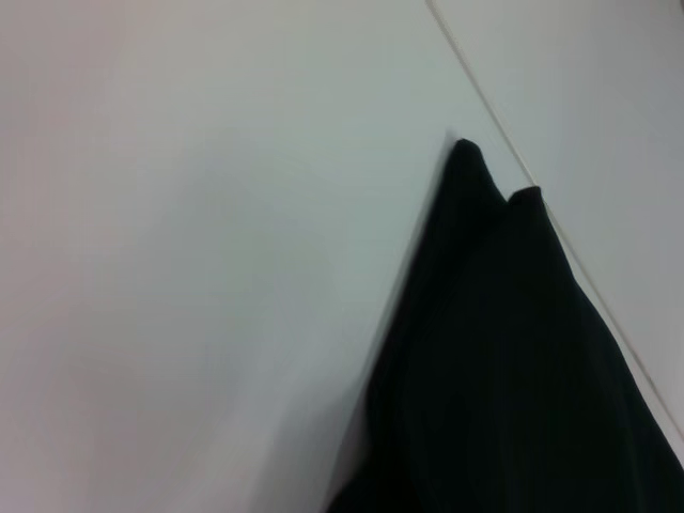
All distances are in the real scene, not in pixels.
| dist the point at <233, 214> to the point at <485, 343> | 12.7 cm |
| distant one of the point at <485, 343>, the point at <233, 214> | The point at <485, 343> |
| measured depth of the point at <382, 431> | 21.2 cm |
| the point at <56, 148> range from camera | 14.7 cm |
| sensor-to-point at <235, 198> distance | 18.5 cm |
